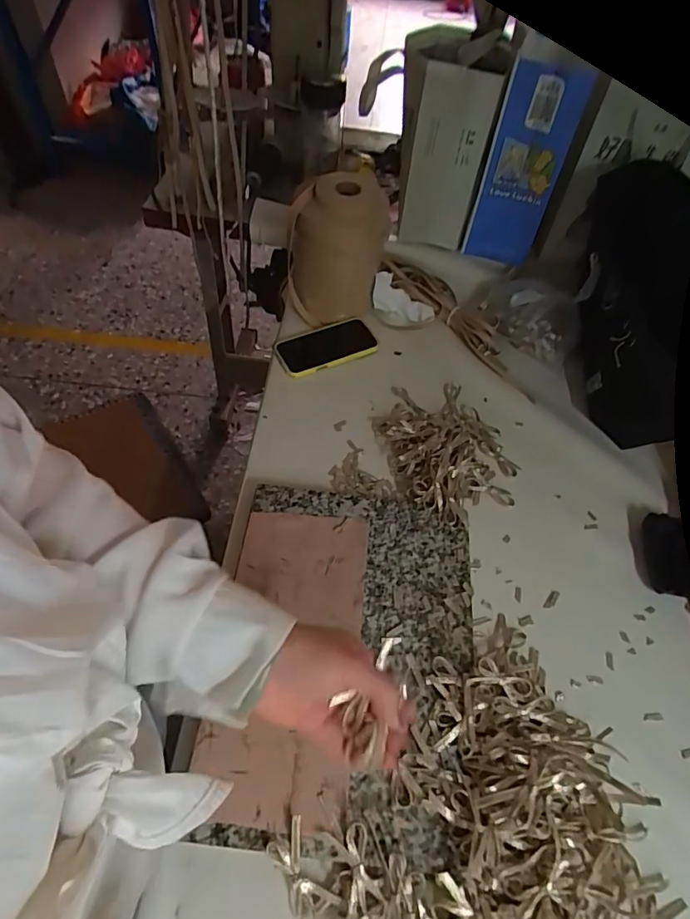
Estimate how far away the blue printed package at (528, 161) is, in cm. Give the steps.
Endpoints: (557, 67), (496, 261)
True span ≈ 30.4 cm
Span in pixels = √((557 − 496)² + (261 − 67)²) = 203 px
Focal length ≈ 510 px
Depth = focal length × true span ÷ span in pixels = 510 × 30.4 ÷ 203 = 76.4 cm
